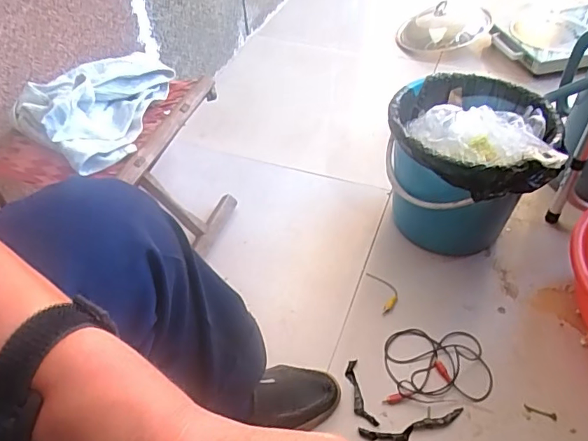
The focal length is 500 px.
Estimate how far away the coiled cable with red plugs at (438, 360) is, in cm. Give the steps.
Opposite edges: (384, 366), (489, 366)
Physical size ≈ 16.3 cm
Size in the image = 489 - 384 = 105 px
Depth = focal length * physical size / size in the image = 500 * 16.3 / 105 = 77.6 cm
